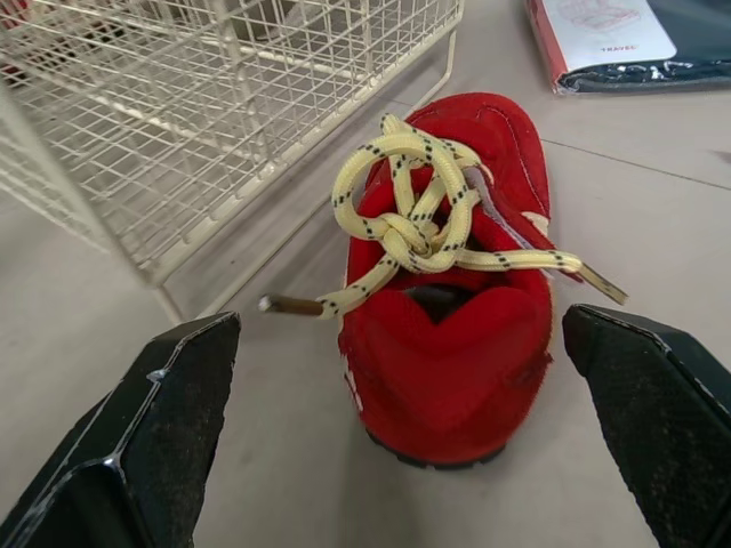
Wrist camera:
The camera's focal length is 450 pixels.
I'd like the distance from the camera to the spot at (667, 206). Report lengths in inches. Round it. 7
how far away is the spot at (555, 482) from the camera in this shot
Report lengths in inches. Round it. 5
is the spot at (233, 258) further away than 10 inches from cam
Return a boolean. False
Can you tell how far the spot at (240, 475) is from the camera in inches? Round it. 5
